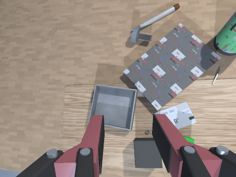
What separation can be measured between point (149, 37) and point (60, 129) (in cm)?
34.7

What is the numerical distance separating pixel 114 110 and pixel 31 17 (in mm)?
433

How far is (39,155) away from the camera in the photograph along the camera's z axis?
430 mm

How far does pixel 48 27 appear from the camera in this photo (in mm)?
509

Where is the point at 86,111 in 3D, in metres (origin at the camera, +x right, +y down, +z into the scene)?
(-0.086, 0.062, 0.428)

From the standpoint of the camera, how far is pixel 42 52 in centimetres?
49.5

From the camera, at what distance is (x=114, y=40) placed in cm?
45.7

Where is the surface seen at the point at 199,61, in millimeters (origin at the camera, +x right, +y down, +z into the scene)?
(194, -64, 377)

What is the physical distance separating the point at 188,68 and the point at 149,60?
0.310ft

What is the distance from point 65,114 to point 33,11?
1.239 feet

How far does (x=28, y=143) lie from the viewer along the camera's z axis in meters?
0.442

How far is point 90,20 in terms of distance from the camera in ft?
1.592

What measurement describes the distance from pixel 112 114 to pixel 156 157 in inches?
5.83

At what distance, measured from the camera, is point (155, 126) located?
0.107 m

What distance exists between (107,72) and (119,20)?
0.537ft

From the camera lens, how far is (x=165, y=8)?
1.463 ft

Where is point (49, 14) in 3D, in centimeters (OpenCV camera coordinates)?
(-23.0, -24.6, 51.9)

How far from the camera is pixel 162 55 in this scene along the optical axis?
397mm
